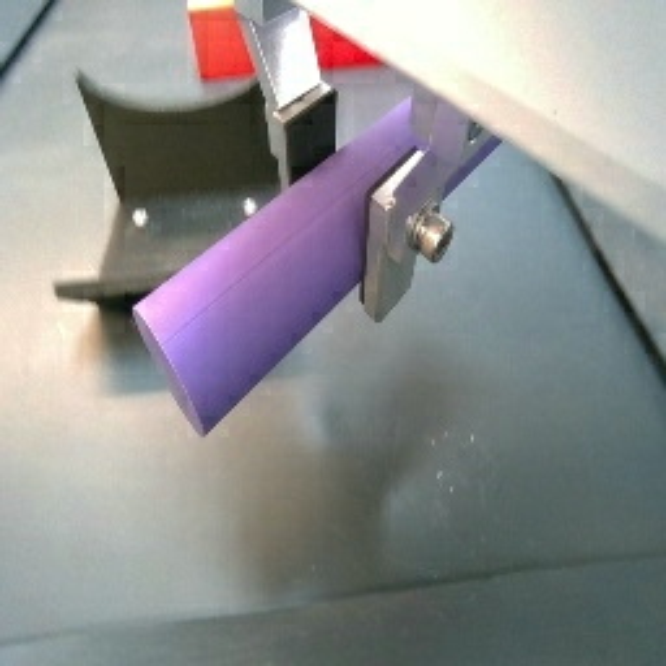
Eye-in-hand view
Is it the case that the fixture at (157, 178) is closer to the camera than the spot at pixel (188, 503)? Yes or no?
No.
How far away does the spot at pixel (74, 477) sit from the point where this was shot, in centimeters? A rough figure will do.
20 centimeters.
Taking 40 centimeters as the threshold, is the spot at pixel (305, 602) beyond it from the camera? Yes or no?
No.
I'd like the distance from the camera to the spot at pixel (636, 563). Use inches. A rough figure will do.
7 inches.
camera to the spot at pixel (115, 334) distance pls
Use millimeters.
244 millimeters.
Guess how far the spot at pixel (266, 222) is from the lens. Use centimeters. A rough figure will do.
11 centimeters.
